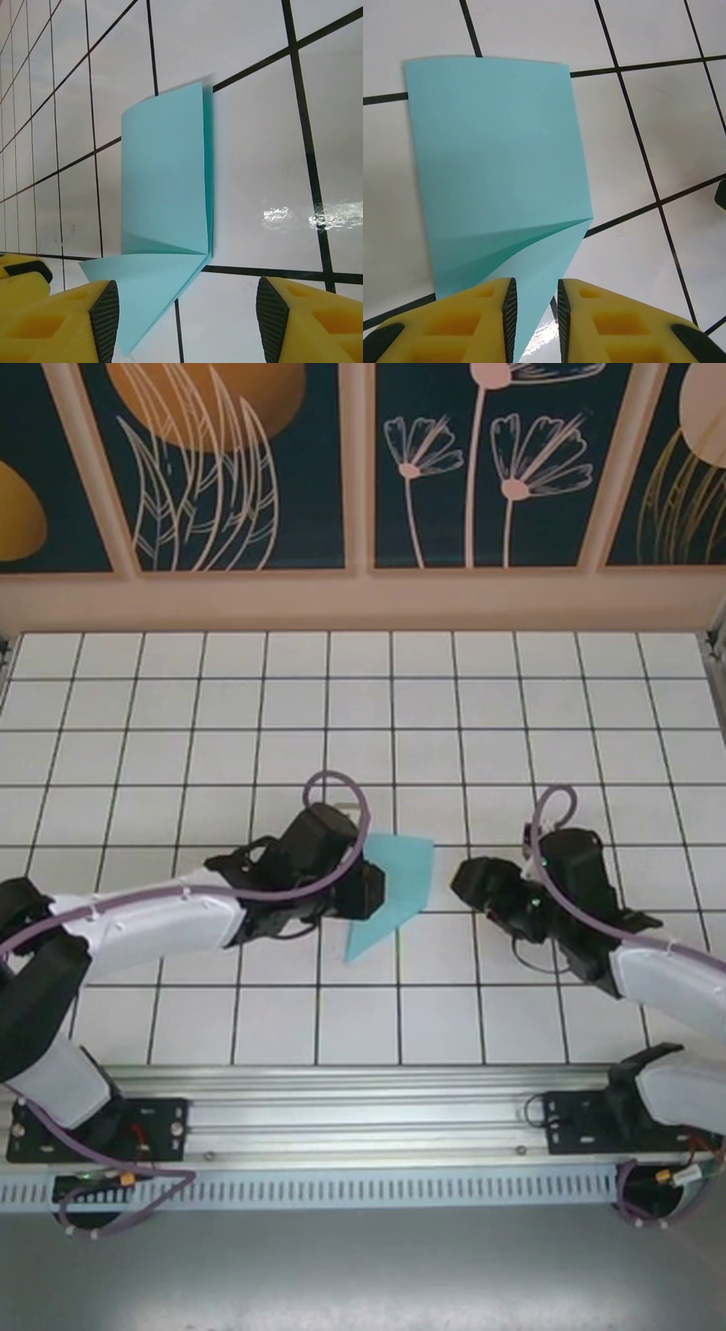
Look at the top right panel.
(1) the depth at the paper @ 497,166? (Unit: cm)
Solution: Around 16.5 cm.
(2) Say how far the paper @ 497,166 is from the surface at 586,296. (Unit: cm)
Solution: It comes to 10.2 cm.
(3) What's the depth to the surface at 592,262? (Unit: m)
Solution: Looks like 0.184 m.
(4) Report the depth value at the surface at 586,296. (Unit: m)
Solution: The surface at 586,296 sits about 0.078 m away.
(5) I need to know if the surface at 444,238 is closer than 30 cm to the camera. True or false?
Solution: true
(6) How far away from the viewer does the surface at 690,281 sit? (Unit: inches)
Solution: It's 8.6 in away.
